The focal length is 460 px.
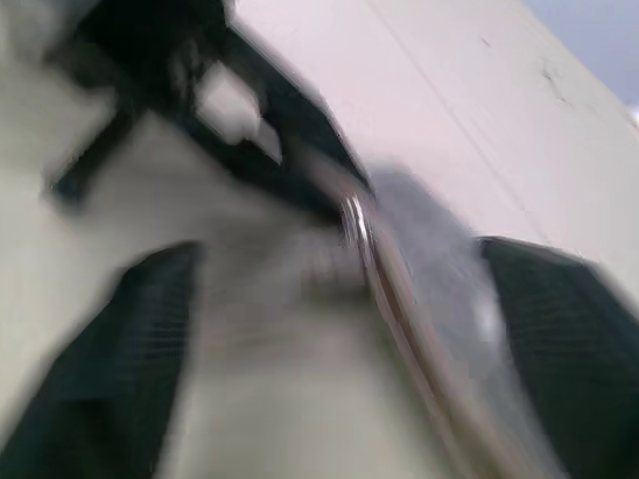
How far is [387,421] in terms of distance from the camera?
5.83 inches

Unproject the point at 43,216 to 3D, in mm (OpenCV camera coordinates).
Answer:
(-84, -7, 136)

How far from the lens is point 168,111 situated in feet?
0.449

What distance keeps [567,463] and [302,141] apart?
106 millimetres

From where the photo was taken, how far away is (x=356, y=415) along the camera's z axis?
0.144 meters

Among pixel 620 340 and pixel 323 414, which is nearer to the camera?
pixel 620 340

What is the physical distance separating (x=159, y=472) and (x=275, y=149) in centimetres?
10.1

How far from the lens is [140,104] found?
0.131 m

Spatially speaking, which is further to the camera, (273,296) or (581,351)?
(273,296)

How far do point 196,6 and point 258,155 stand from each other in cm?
4.6

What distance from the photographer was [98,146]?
0.470 feet

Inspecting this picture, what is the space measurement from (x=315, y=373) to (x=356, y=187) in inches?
2.37

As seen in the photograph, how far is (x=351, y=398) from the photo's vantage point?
5.79 inches

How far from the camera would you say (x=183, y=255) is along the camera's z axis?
0.092 m

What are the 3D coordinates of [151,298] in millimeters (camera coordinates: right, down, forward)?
(-27, 10, 74)

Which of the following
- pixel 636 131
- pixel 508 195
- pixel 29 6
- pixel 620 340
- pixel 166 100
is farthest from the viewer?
pixel 636 131

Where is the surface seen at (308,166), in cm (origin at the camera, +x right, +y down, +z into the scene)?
(-0.3, -2.3, 14.6)

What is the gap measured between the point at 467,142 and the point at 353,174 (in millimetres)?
200

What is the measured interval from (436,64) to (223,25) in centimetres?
29.2

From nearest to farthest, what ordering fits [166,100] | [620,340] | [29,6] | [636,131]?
[620,340]
[29,6]
[166,100]
[636,131]

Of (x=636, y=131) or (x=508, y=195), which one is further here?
(x=636, y=131)

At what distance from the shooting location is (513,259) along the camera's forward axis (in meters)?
0.090

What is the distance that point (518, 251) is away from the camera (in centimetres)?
9.1
